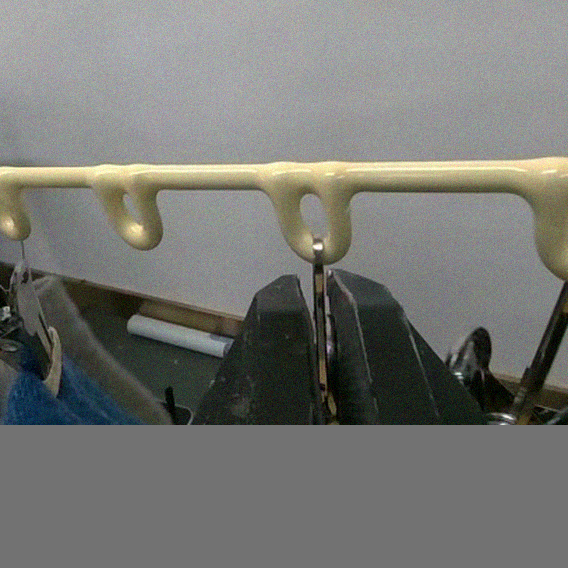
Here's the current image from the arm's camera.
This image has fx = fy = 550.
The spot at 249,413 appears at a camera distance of 6.4 cm.
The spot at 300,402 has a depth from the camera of 6.5 cm.
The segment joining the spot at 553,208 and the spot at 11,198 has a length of 12.6 cm.
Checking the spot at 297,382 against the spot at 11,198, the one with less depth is the spot at 297,382.
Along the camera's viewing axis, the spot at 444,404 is 6.6 cm out.
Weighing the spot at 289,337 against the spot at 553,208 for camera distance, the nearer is the spot at 289,337.
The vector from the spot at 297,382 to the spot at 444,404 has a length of 1.8 cm.
